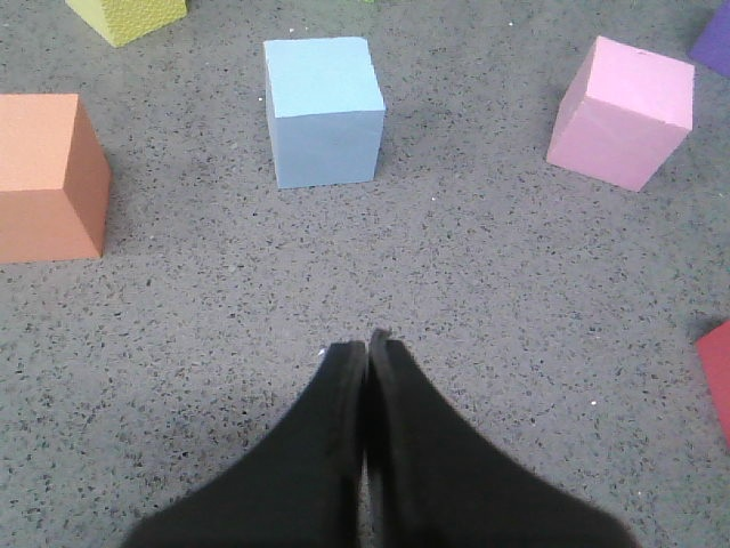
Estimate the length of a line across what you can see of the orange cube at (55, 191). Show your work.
Actual span ≈ 8.3 cm
Edges: (55, 95), (55, 259)
Span in pixels = 259 - 95 = 164 px
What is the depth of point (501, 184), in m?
0.360
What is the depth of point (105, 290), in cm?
29.2
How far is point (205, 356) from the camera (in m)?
0.279
